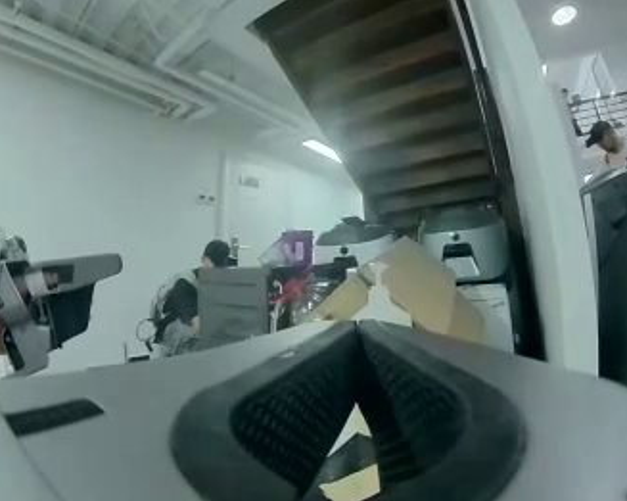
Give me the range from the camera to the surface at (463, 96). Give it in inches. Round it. 66 in
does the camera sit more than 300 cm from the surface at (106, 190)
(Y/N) N
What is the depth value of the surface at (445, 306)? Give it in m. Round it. 0.79 m
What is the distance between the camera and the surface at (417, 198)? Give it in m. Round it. 2.65 m
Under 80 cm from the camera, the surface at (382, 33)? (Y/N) N
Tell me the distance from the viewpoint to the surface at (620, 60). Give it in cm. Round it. 286 cm
